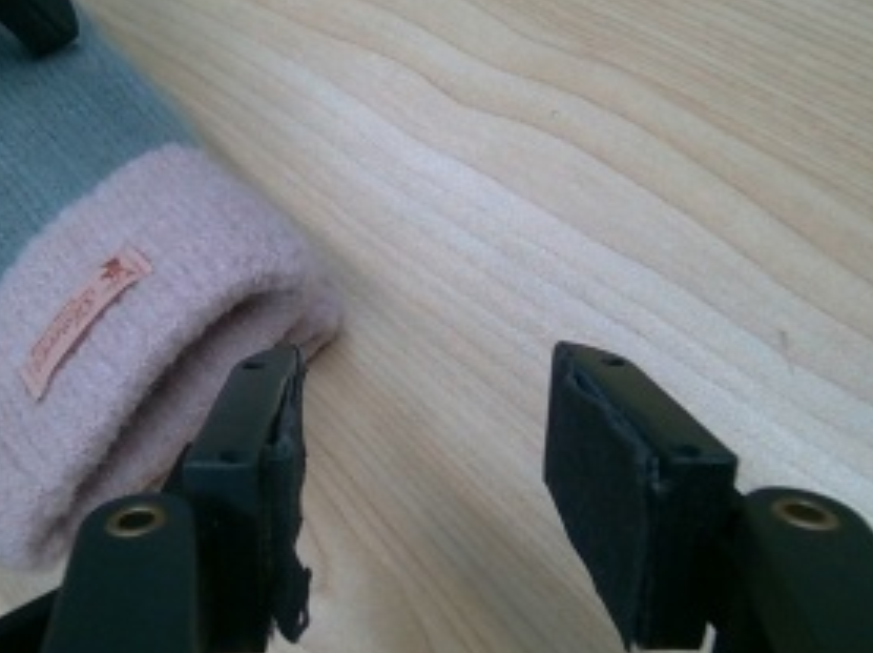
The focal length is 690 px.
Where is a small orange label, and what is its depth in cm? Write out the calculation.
Pixel: (124, 266)
Edges: (26, 382), (138, 253)
Size in pixels = √((138 − 26)² + (382 − 253)²) = 171 px
Actual size ≈ 3.1 cm
Distance from the camera = focal length × actual size ÷ size in pixels = 690 × 3.1 ÷ 171 = 12.5 cm
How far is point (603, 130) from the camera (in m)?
0.17
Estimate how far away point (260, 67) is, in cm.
19.2
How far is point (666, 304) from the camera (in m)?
0.15
